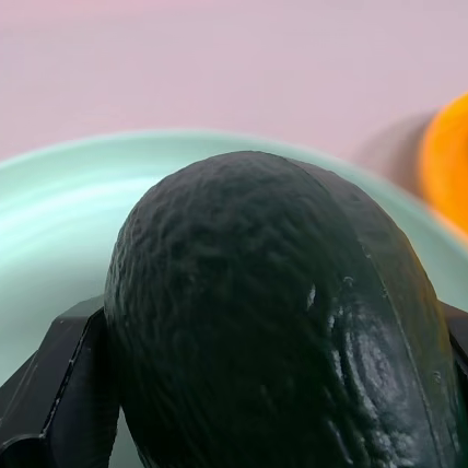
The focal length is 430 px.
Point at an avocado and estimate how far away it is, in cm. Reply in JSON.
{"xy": [280, 350], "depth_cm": 5.7}
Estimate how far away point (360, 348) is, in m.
0.056
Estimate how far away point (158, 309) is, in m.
0.067
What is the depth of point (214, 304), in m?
0.062
